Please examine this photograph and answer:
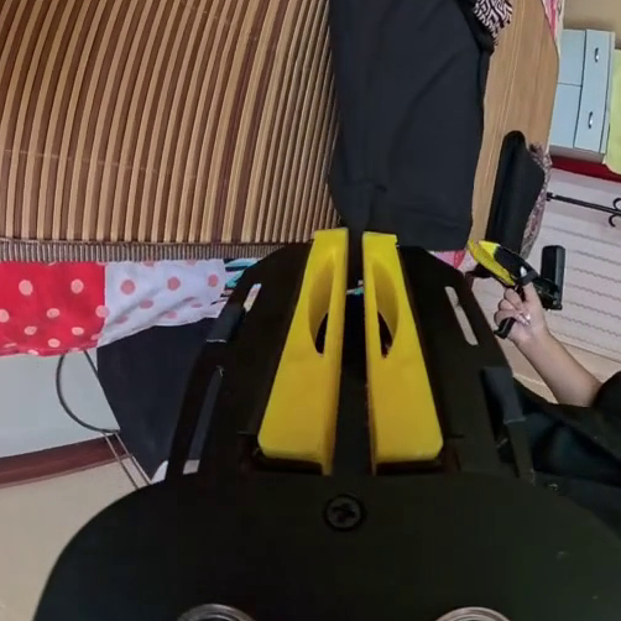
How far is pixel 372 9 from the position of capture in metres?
0.231

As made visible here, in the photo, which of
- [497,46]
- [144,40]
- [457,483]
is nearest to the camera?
[457,483]

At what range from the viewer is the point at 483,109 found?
48.6 cm

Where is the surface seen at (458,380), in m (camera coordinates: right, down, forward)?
(0.033, 0.017, 0.075)

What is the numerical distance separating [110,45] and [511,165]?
2.712 feet

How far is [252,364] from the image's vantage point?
83 millimetres

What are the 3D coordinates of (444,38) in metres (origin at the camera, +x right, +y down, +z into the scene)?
(0.163, -0.338, 0.327)

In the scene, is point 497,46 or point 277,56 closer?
point 277,56

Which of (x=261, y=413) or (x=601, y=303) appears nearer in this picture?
(x=261, y=413)

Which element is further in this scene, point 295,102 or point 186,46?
point 295,102

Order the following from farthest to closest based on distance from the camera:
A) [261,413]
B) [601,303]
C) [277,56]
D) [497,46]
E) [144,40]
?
[601,303], [497,46], [277,56], [144,40], [261,413]

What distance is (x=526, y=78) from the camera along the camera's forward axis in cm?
66.9

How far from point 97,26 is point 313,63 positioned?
15.8 cm

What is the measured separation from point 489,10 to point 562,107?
1.867 meters

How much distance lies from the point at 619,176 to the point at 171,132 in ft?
8.945

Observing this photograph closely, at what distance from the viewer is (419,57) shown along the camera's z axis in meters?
0.309

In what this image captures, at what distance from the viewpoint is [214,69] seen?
0.168 m

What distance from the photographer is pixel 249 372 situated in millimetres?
81

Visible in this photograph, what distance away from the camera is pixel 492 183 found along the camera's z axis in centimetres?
68.1

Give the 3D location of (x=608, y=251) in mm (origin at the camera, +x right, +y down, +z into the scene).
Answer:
(2145, -332, 1909)

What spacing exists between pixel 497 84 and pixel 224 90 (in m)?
0.646

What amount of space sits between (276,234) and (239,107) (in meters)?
0.096

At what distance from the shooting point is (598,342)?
7.042ft
